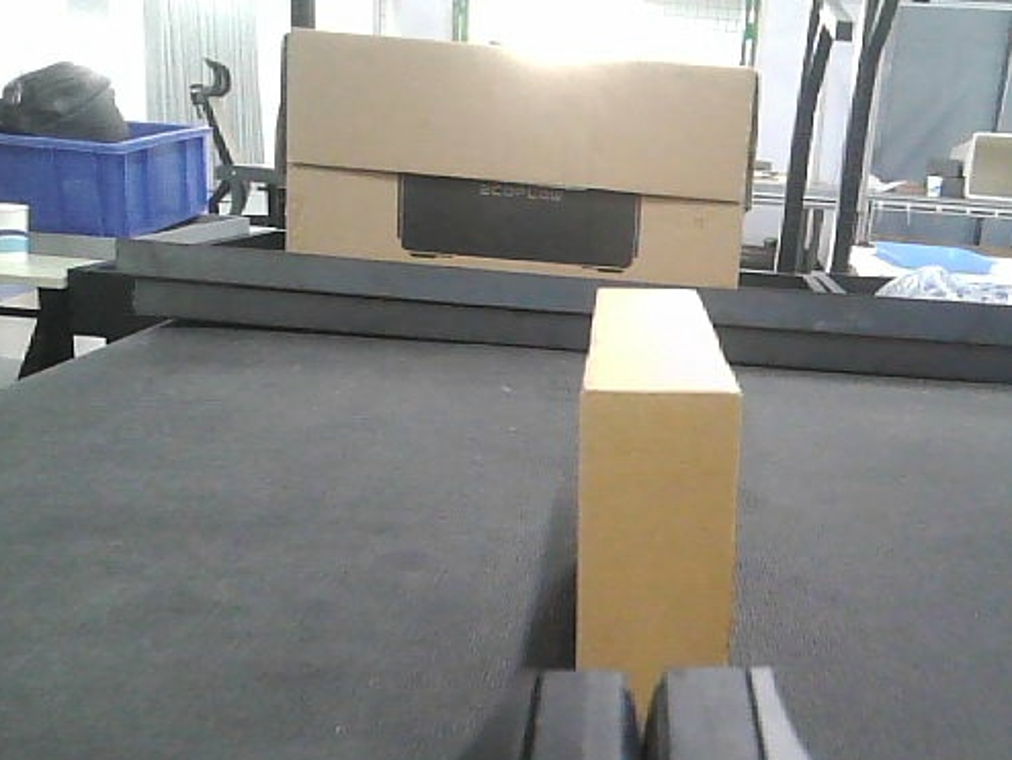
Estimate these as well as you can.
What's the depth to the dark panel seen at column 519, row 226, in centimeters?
102.5cm.
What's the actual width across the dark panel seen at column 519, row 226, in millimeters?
72mm.
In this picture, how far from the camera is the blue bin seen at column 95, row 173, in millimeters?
1609mm.
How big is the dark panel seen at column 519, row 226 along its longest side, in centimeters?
23.9cm.
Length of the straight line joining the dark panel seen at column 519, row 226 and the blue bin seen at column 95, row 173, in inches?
37.6in.
